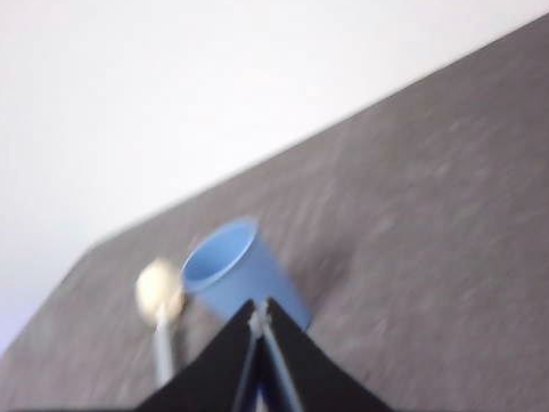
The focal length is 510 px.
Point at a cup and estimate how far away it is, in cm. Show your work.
Location: (232, 268)
Endpoints: (212, 308), (280, 267)
Size in pixels = sqrt((280 - 212)**2 + (308 - 267)**2) = 79 px
True size ~ 7.0 cm
Depth = focal length * true size / size in pixels = 510 * 7.0 / 79 = 45.2 cm
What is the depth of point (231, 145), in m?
0.912
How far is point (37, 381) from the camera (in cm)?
73.8
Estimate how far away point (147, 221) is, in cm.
101.9
